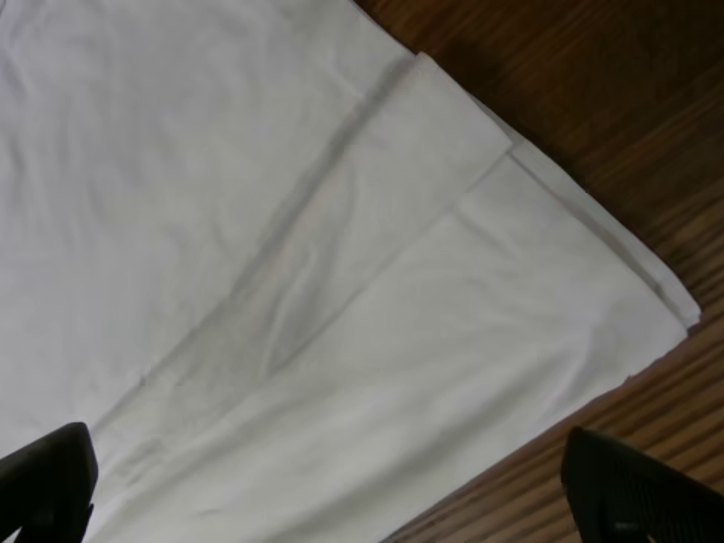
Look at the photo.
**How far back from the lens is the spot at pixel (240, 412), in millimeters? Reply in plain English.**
The distance between the lens and the spot at pixel (240, 412) is 230 mm.

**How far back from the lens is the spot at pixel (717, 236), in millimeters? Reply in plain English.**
The distance between the lens and the spot at pixel (717, 236) is 172 mm.

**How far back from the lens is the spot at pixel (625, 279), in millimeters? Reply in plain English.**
The distance between the lens and the spot at pixel (625, 279) is 179 mm.

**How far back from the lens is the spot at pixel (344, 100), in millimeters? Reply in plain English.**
The distance between the lens and the spot at pixel (344, 100) is 197 mm.

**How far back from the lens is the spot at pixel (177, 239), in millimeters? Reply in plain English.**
The distance between the lens and the spot at pixel (177, 239) is 225 mm.

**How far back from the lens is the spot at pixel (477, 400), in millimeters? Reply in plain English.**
The distance between the lens and the spot at pixel (477, 400) is 201 mm.

